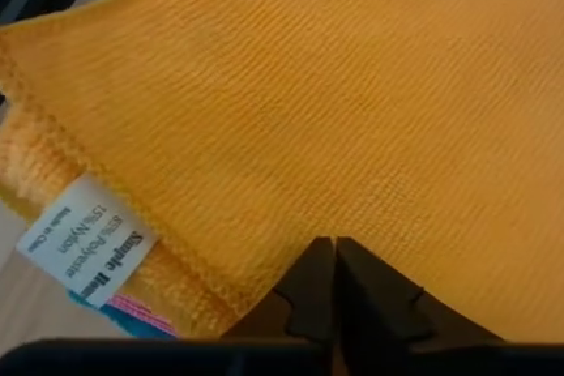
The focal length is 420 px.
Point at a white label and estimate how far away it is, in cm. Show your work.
Position in the image: (84, 236)
Edge pixels: (49, 208), (129, 274)
Span in pixels = sqrt((129 - 49)^2 + (274 - 208)^2) = 104 px
Physical span: about 2.4 cm
Depth = focal length * physical span / span in pixels = 420 * 2.4 / 104 = 9.7 cm
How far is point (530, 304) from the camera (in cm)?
11.7
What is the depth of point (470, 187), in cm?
12.7
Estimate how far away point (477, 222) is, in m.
0.123
